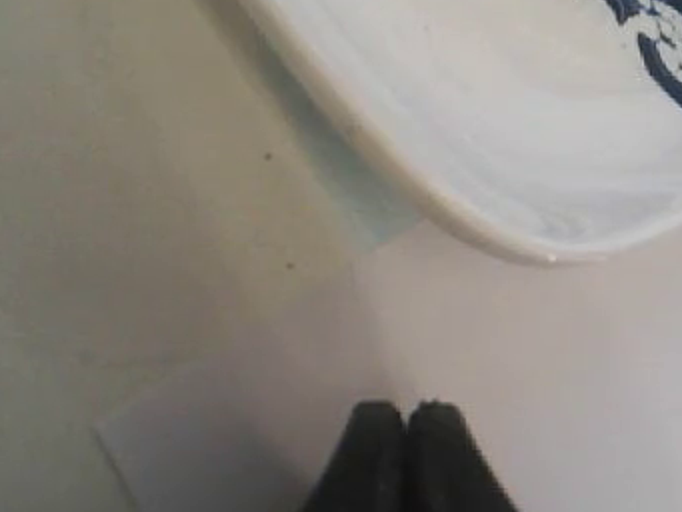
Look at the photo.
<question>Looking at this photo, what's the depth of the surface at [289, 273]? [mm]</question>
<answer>Roughly 133 millimetres.</answer>
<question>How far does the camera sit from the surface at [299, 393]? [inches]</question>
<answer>The camera is 5.1 inches from the surface at [299, 393].</answer>
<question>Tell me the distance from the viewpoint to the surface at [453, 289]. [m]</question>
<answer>Its depth is about 0.149 metres.</answer>
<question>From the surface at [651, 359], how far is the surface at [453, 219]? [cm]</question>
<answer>Roughly 7.0 centimetres in a straight line.</answer>
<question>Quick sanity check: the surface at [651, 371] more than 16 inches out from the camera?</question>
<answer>No.</answer>
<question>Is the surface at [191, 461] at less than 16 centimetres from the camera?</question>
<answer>Yes.</answer>
